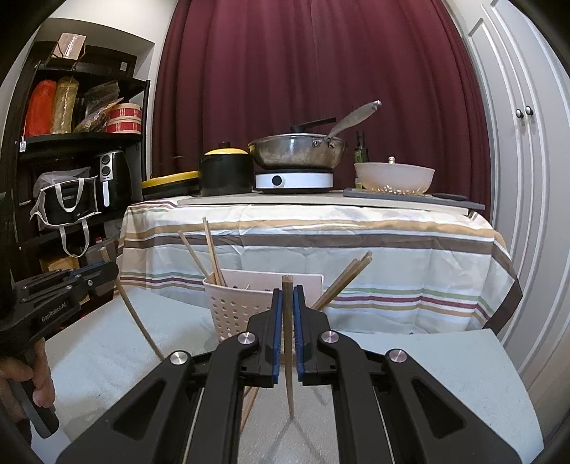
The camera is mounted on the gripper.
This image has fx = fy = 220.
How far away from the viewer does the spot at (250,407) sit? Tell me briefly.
The camera sees the spot at (250,407) at a depth of 241 mm.
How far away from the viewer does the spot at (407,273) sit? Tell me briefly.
The camera sees the spot at (407,273) at a depth of 429 mm.
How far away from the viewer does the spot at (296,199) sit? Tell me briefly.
The camera sees the spot at (296,199) at a depth of 560 mm.
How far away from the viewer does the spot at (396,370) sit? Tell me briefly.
The camera sees the spot at (396,370) at a depth of 54 mm.
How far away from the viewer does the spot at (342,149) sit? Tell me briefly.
The camera sees the spot at (342,149) at a depth of 599 mm.
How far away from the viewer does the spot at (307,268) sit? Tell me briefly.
The camera sees the spot at (307,268) at a depth of 497 mm.
